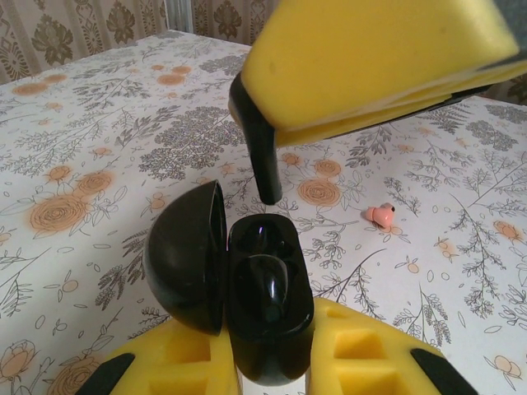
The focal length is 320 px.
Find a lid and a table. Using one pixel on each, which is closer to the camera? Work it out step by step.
Lid: pixel (185, 255), depth ≈ 6.5 cm
Table: pixel (90, 123), depth ≈ 36.3 cm
Compare the depths: 6.5 < 36.3
Closer: lid
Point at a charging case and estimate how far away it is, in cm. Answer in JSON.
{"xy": [268, 325], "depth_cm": 6.6}
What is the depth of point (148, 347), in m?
0.07
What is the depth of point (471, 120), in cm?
42.6
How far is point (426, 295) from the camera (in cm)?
21.9
